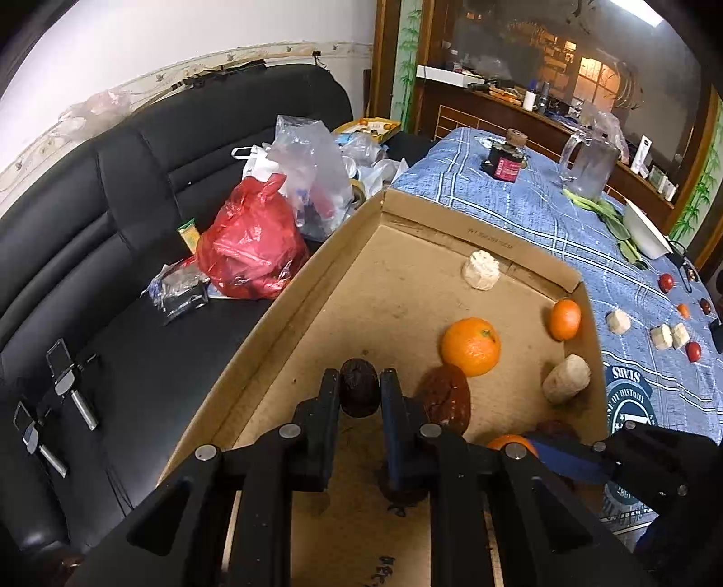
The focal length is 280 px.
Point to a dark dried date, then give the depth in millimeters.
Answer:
[358,387], 113 millimeters

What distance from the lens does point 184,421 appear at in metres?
0.454

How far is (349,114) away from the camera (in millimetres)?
1059

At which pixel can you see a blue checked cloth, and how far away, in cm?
(520, 203), 28.9 cm

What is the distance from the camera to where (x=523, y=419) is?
14.4cm

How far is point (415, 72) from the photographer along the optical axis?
86.3cm

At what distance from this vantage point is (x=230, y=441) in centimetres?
11.5

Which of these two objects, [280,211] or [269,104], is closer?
[280,211]

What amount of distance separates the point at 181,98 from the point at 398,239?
91.5 centimetres

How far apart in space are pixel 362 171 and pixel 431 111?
21.84 inches

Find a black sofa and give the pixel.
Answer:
(113, 235)

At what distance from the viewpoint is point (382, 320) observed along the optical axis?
0.595 feet

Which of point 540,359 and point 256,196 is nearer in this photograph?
point 540,359

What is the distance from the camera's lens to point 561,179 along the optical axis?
394 millimetres

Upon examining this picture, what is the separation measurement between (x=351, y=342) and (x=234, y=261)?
0.449 m

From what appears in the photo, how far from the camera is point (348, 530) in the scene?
9.9cm

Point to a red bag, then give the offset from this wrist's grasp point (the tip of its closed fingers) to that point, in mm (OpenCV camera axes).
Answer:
(249,249), offset (-222, -146, 387)

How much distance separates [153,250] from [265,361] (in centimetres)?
74.7

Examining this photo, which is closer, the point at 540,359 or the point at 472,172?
the point at 540,359

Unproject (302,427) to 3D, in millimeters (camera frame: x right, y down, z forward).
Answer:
(-18, 39, 80)

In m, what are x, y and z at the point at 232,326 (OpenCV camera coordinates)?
(-0.291, 0.051, 0.587)

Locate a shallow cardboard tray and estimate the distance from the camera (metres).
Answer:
(289,316), 0.148 metres
